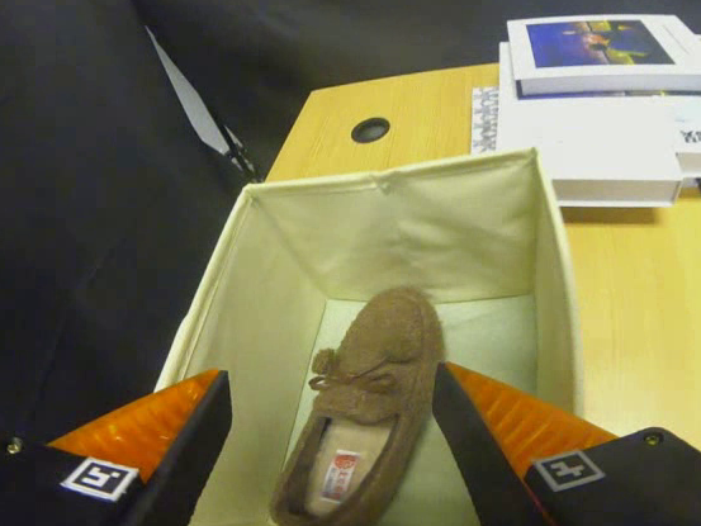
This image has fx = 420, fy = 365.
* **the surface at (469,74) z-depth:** 55.3 cm
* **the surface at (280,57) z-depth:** 69.3 cm
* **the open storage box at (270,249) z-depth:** 30.4 cm
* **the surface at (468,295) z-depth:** 34.0 cm
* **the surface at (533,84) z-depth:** 35.4 cm
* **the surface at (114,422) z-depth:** 10.0 cm
